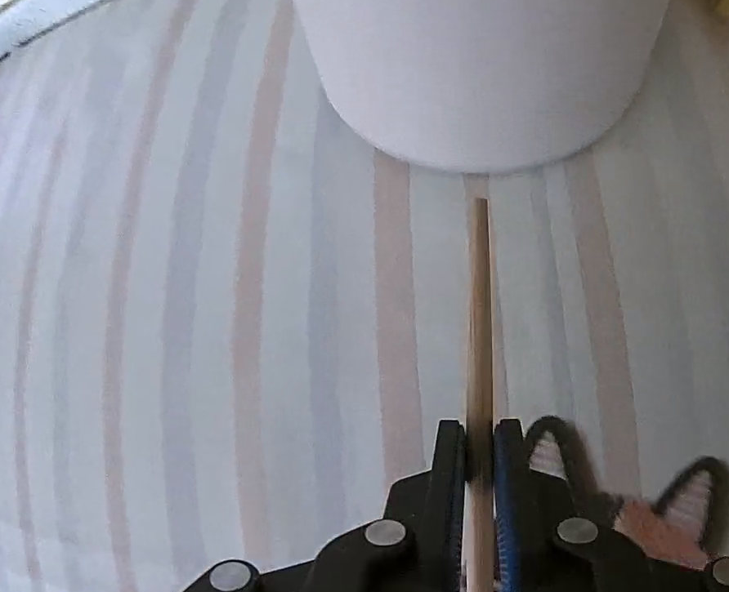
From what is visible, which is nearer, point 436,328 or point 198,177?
point 436,328

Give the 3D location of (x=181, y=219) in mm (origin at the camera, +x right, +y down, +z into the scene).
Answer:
(-89, -36, 228)

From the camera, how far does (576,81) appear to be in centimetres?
14.8

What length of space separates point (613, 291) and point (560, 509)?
0.12 metres

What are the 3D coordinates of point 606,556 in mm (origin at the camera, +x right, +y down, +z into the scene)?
(36, 42, 65)

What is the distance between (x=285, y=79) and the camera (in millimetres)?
236

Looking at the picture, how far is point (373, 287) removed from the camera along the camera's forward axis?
0.20 meters

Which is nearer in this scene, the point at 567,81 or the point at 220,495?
the point at 567,81

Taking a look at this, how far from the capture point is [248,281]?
0.21m

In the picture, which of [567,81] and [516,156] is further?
[516,156]

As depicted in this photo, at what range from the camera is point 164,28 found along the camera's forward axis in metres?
0.28

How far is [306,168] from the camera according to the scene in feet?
0.72

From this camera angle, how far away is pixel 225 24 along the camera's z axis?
0.854ft

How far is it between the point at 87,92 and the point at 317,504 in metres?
0.28

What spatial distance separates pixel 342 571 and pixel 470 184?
164 mm

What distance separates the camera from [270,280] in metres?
0.21

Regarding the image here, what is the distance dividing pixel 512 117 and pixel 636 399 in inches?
4.46
